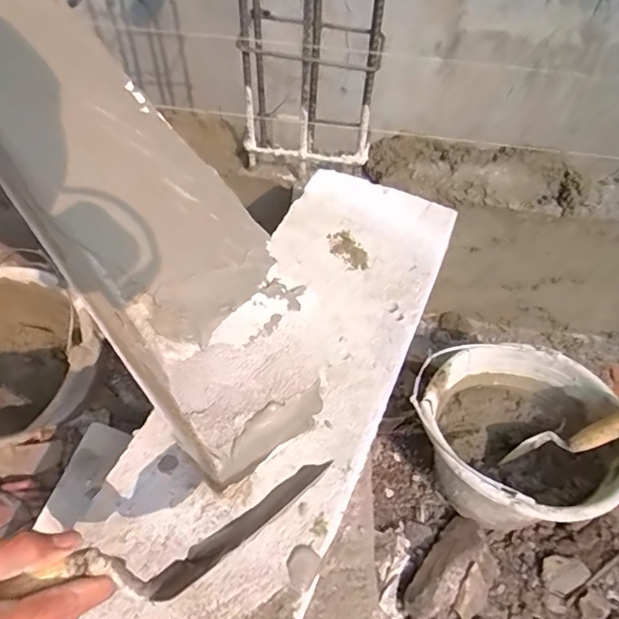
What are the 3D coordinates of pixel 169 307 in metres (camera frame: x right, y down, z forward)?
(-0.078, -0.001, 0.288)

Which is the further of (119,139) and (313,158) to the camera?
(313,158)

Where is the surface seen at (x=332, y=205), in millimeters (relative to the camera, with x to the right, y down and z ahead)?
(28, -125, 613)

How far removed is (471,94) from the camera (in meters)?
1.373

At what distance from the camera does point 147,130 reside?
34.5cm

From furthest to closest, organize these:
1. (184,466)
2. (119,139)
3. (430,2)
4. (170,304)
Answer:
(430,2) → (184,466) → (119,139) → (170,304)

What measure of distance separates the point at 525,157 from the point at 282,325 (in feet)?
2.007

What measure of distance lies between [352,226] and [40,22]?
0.351 metres

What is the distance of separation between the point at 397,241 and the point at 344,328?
127 mm

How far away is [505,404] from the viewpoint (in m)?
0.820

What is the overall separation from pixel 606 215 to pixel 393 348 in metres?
0.472

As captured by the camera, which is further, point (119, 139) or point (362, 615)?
point (362, 615)

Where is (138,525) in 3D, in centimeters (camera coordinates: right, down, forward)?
(-13.8, 17.4, 41.7)

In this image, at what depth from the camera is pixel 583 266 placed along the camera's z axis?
843 mm

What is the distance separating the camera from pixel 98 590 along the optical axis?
0.314m

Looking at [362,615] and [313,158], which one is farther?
[313,158]

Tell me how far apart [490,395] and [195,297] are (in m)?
0.645

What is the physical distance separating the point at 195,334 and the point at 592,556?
0.772 m

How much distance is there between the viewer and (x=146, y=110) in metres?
0.352

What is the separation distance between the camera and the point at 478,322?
3.227 ft

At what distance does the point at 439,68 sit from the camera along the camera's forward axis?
1.383 m

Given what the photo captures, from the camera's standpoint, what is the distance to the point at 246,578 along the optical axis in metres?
0.396

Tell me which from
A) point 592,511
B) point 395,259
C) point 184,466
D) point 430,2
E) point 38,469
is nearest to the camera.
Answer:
point 184,466
